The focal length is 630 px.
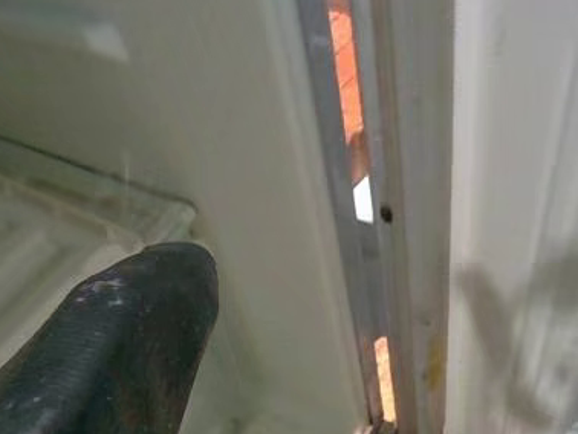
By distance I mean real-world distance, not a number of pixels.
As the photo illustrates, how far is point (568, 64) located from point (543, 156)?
0.035 meters

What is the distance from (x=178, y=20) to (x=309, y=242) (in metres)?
0.128

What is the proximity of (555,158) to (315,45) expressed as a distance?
0.103 meters

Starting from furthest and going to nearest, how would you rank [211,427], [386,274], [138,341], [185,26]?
[211,427] > [386,274] > [185,26] > [138,341]

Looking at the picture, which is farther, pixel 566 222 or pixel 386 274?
pixel 386 274

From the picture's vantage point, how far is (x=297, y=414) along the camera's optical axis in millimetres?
483

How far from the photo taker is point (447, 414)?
1.319ft

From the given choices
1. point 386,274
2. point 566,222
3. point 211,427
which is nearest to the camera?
point 566,222

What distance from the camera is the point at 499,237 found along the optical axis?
0.230 meters

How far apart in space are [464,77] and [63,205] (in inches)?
8.69

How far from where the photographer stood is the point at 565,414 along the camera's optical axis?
0.259 meters

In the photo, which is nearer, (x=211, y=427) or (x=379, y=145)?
(x=379, y=145)

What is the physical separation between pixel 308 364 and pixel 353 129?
0.717ft

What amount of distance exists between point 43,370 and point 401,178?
0.212 meters

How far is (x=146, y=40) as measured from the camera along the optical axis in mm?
270

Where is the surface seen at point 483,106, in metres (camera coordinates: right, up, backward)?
(0.063, 0.036, -0.198)

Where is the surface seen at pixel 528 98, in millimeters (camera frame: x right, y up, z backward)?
(70, 35, -175)

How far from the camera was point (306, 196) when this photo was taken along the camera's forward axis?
301mm

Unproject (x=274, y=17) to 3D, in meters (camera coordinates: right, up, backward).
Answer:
(-0.005, 0.072, -0.232)

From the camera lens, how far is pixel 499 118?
7.62 inches

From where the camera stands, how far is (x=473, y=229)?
9.66 inches

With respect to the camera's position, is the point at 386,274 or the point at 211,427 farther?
the point at 211,427

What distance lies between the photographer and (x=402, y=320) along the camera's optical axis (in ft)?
1.126
